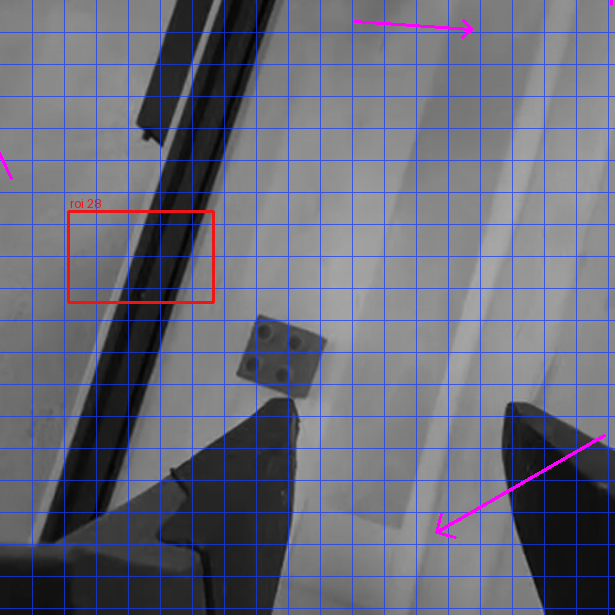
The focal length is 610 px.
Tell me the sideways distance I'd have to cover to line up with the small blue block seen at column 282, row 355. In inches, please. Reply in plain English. Around 1.6 inches left.
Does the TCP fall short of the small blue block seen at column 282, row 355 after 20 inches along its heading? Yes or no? no
